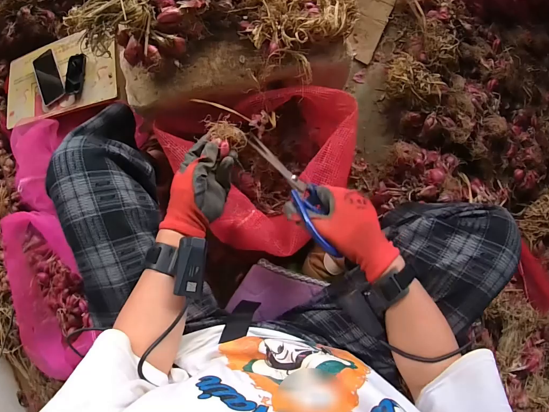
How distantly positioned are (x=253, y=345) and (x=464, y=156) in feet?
2.404

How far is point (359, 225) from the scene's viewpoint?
0.390 metres

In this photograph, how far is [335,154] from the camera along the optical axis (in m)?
0.524

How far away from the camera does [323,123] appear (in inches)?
23.42

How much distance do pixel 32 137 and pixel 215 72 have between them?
1.643ft

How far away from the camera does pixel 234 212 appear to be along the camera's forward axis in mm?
532

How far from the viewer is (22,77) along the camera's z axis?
0.681m

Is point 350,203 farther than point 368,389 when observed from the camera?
Yes

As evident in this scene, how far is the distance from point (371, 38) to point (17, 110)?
1.058 metres

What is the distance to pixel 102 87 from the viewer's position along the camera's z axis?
68.1 centimetres

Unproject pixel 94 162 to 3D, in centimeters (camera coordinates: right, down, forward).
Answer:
(-23.9, -5.8, 38.8)

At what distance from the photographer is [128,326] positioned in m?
0.335

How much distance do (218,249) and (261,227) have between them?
378mm

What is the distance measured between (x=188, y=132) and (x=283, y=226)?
0.272 metres

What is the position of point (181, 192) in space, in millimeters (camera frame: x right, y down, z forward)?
(-120, -17, 411)

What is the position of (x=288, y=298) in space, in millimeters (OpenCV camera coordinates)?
(30, 161, 562)

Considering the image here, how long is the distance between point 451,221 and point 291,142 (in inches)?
13.20

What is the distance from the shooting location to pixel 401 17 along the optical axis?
0.843 m

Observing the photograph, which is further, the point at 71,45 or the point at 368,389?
the point at 71,45

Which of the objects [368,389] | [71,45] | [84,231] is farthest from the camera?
[71,45]

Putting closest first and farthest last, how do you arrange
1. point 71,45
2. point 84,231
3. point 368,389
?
point 368,389 → point 84,231 → point 71,45

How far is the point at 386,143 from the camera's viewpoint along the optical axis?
33.45 inches
